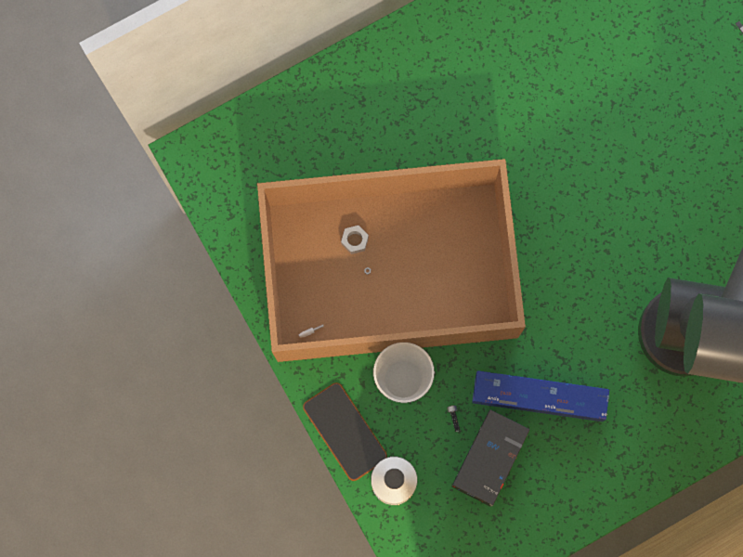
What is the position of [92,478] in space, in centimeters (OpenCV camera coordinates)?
(-54.9, 39.4, 285.4)

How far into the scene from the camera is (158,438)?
286.7 centimetres

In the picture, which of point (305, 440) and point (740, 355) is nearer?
point (740, 355)

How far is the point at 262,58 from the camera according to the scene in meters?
2.365

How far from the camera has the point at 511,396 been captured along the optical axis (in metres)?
2.228

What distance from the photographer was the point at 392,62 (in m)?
2.367

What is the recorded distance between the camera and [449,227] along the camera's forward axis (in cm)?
231.3

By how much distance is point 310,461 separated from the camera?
285.5cm

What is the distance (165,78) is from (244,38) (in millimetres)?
137

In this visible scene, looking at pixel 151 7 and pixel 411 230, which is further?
pixel 411 230

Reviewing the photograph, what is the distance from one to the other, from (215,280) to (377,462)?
2.637 ft

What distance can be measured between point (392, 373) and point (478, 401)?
14.5cm

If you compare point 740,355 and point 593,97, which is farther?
point 593,97

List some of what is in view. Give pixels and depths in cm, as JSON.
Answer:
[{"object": "phone", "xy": [345, 431], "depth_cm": 225.1}, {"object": "bottle", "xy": [394, 481], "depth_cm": 209.3}]

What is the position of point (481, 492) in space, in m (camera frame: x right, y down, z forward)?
(0.165, 0.322, 2.180)

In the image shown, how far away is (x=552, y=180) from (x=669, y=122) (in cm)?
21.4

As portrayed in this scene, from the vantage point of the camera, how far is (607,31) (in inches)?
93.42

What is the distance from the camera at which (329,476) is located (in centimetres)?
285.0
